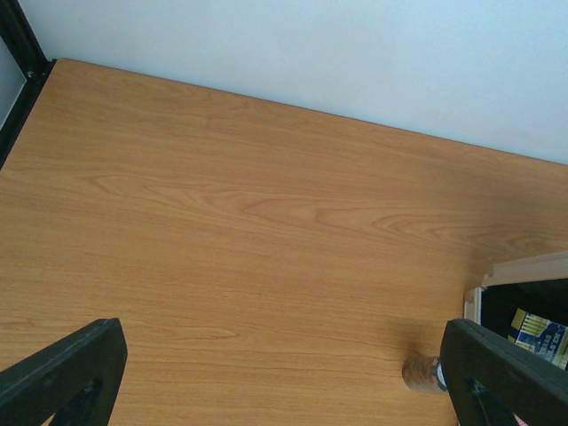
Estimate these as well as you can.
How far does the surface at (515, 15) lie from the point of view of this shot? Round it. Tell me briefly.
Answer: The range from the camera to the surface at (515, 15) is 43 centimetres.
How far does the surface at (181, 152) lie from the point of view of this shot? Round it. Tell me briefly.
Answer: The range from the camera to the surface at (181, 152) is 50 centimetres.
How far does the surface at (30, 400) lie from the point of view of this shot? Round it. Tell me briefly.
Answer: The range from the camera to the surface at (30, 400) is 6 centimetres.
How far does the surface at (438, 406) lie from the point of view of this shot? Round it. Tell me briefly.
Answer: The range from the camera to the surface at (438, 406) is 43 centimetres.
How far does the surface at (348, 177) lie from the point of view of this shot? Round it. Tell me briefly.
Answer: The range from the camera to the surface at (348, 177) is 55 centimetres.
How far does the surface at (40, 390) lie from the point of view of this shot? Round it. Tell me briefly.
Answer: The range from the camera to the surface at (40, 390) is 6 centimetres.
Distance from camera to the surface at (175, 97): does it exceed 100 centimetres?
Answer: nope
